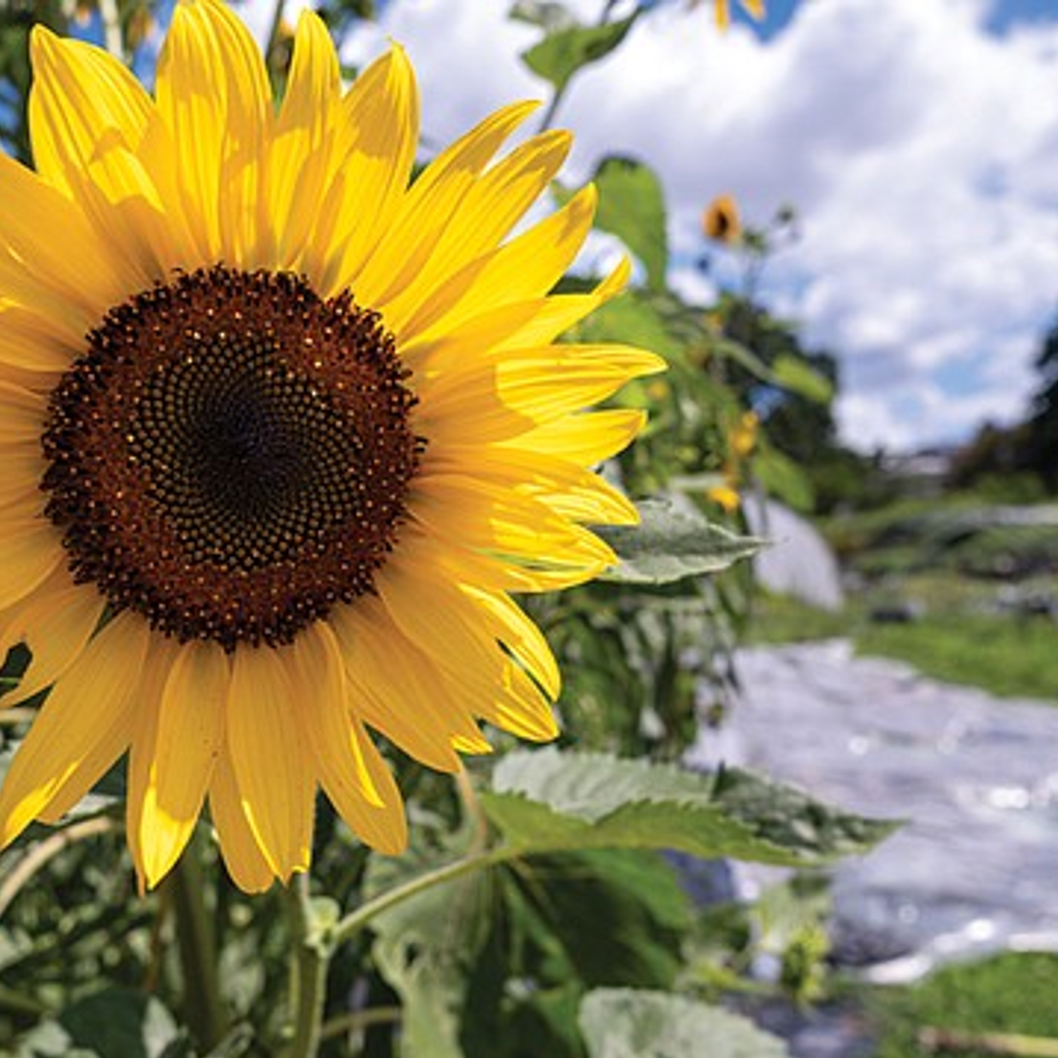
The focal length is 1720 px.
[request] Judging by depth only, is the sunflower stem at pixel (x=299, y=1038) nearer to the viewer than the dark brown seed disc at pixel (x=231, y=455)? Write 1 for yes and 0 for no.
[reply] 0
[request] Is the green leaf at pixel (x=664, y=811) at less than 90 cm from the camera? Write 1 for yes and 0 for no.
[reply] 1
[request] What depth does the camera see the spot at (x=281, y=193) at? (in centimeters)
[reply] 35.6 cm.
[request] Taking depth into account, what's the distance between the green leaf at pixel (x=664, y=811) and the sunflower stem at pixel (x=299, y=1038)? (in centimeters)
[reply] 11.4 cm.
